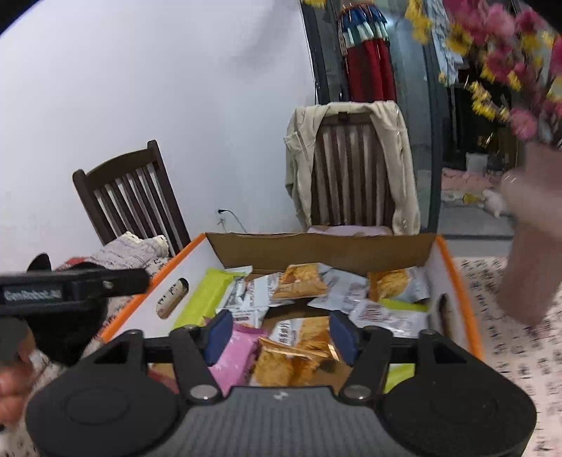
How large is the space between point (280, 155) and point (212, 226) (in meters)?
0.598

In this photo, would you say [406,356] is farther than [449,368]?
Yes

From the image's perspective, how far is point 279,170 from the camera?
1.559 metres

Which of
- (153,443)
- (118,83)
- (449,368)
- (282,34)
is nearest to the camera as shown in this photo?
(153,443)

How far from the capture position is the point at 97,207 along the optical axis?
0.651m

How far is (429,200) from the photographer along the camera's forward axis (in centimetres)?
158.3

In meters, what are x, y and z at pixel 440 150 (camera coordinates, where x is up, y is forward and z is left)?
(0.653, 1.346, -1.006)

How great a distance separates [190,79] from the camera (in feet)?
3.463

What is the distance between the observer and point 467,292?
267mm

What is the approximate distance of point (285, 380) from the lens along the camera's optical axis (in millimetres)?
203

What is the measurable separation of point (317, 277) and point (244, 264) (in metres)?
0.124

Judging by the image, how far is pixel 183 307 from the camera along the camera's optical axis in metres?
0.308

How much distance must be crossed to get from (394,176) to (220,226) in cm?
95.2

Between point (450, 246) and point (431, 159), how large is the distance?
628mm

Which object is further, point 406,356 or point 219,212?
point 219,212

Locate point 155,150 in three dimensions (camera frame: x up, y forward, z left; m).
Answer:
(0.405, 0.888, 0.499)

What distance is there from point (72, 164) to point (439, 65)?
2.127 m

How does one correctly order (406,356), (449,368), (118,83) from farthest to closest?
1. (118,83)
2. (406,356)
3. (449,368)

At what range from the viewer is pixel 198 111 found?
116.0cm

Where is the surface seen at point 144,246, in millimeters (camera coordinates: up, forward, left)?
(15, 502, 292)

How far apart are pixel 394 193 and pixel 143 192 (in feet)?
3.138

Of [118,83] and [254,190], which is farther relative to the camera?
[254,190]

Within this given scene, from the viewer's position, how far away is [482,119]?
2.188m
